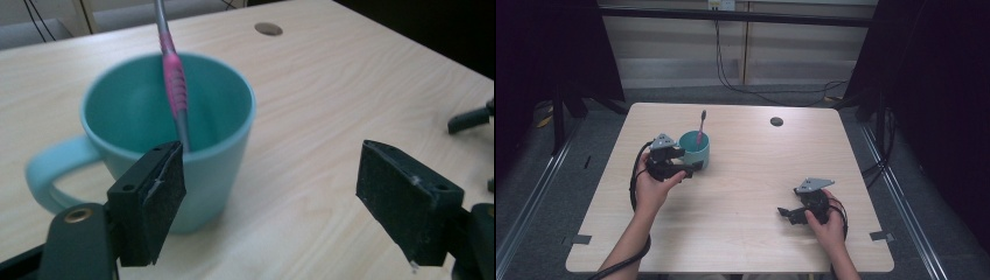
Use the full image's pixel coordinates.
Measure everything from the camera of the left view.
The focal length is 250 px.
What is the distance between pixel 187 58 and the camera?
0.160 m

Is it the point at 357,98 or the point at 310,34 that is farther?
the point at 310,34

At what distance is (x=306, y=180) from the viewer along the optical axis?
0.764 feet

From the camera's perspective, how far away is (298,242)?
194 millimetres

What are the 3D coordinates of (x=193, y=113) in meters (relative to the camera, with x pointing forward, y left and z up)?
(0.190, 0.041, 0.020)

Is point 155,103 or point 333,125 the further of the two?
point 333,125

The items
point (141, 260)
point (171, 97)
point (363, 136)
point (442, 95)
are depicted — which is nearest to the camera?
point (141, 260)

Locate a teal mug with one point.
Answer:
(174, 128)

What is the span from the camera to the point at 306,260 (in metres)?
0.186

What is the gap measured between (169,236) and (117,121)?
88 mm

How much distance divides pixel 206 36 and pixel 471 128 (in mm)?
382

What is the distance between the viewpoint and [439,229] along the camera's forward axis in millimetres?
65

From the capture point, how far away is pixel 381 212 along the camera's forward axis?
8.4 cm

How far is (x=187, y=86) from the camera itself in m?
0.174

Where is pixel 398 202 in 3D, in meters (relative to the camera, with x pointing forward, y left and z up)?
(0.076, -0.045, -0.019)

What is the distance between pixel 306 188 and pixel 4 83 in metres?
0.320

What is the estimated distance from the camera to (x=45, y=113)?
0.241m

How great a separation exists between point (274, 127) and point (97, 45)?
255 mm
